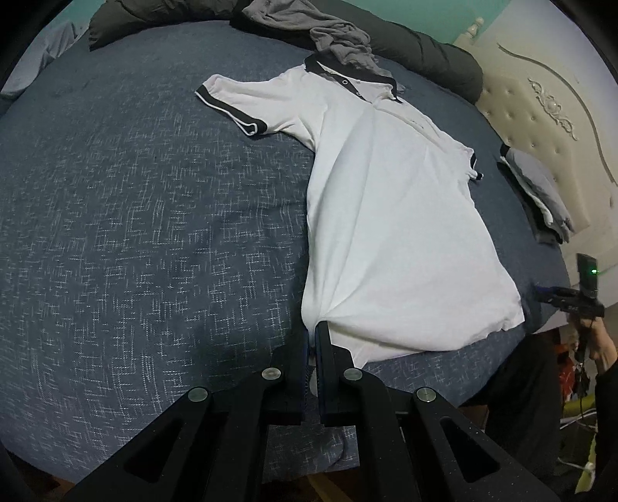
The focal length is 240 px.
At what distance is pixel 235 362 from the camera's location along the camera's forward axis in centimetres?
17.8

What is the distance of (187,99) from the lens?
26.5 cm

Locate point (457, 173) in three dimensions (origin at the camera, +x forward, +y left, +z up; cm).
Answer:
(44.0, -33.7, 20.5)

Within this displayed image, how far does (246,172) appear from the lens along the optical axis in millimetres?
256

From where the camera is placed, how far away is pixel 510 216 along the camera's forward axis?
1.626ft

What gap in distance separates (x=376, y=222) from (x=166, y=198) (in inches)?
9.06

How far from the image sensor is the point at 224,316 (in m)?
0.191

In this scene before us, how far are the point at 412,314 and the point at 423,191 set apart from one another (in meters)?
0.220

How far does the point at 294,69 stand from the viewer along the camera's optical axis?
1.190 ft

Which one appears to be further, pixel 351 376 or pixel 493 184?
pixel 493 184

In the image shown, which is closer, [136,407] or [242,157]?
[136,407]

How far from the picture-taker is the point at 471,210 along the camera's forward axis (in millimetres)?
384

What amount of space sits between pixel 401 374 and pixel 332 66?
63.2 cm

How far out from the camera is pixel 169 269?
0.188 m

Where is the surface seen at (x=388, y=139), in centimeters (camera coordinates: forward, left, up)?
(37.0, -14.1, 22.1)

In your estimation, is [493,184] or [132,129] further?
[493,184]

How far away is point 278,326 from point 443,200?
1.104 ft

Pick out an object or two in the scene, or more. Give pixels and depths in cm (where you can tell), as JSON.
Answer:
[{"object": "dark bolster", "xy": [425, 49]}, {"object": "white polo shirt", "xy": [386, 201], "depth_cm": 28.9}, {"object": "blue patterned bed", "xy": [135, 201], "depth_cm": 19.4}, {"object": "crumpled grey garment", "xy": [332, 35]}]
